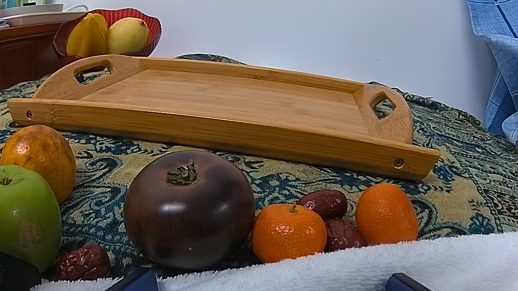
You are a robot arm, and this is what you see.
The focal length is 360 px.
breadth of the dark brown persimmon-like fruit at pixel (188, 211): 2.4 in.
